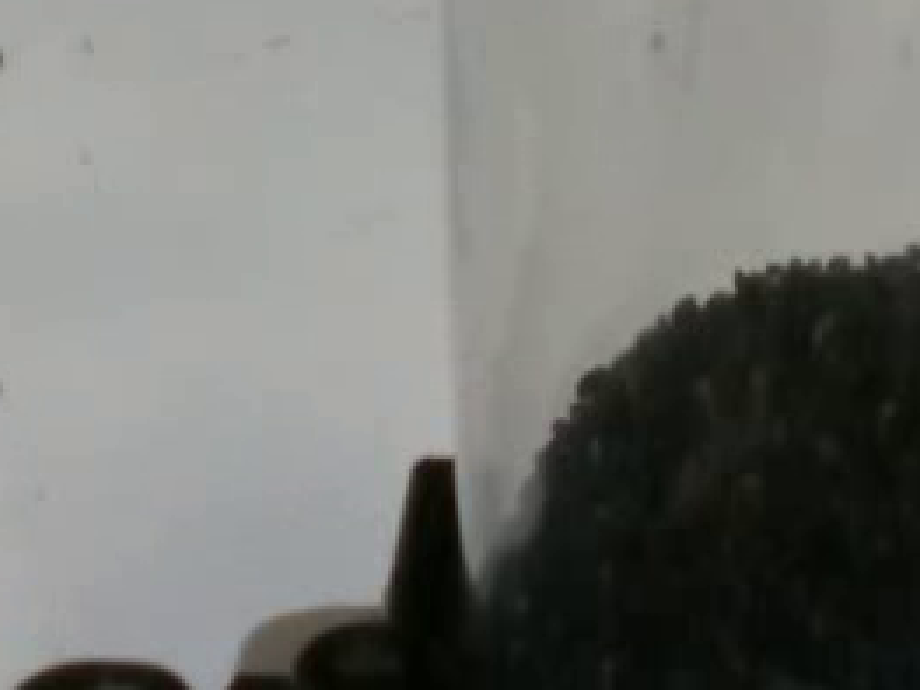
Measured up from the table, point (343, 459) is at 0.000 metres.
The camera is 0.242 metres above the table.
